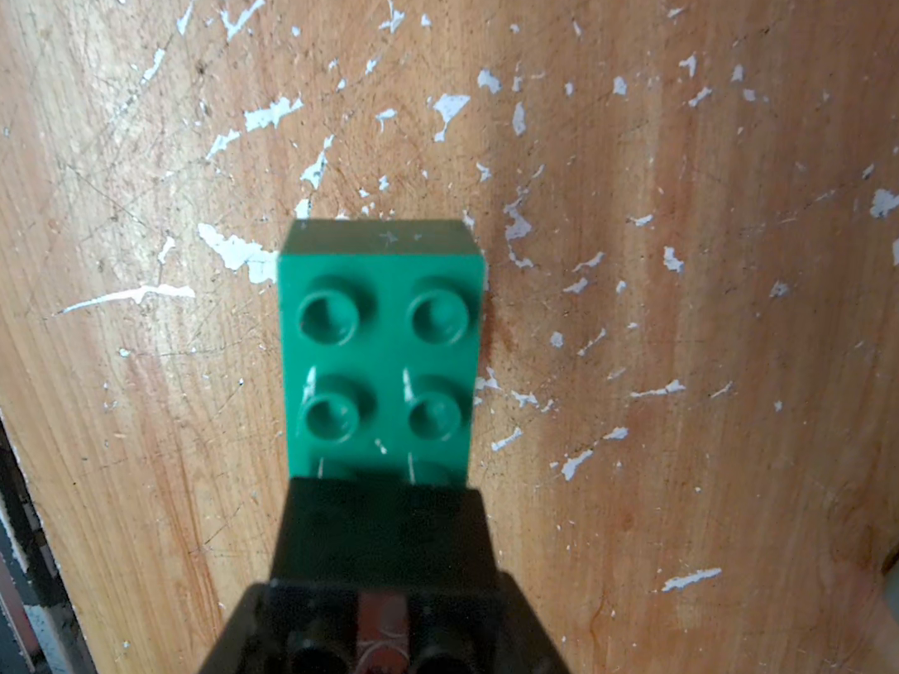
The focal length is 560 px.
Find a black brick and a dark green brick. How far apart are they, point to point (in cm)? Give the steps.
Black brick: at (384, 543), depth ~ 8.5 cm
Dark green brick: at (380, 337), depth ~ 9.4 cm
Difference in the image plane ~ 2.9 cm
Depth difference = 9.4 - 8.5 = 0.9 cm
Total distance = sqrt(difference in the image plane**2 + depth difference**2) = sqrt(2.9**2 + 0.9**2) = 3.0 cm
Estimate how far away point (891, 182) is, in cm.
20.1
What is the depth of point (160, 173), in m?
0.194
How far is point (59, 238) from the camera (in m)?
0.202
